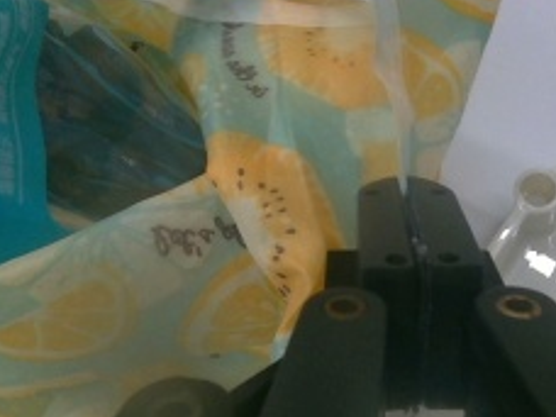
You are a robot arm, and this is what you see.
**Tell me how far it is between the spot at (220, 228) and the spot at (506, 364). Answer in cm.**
7.7 centimetres

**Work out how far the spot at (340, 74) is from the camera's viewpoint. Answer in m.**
0.124 metres

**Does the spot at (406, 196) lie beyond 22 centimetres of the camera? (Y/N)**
N

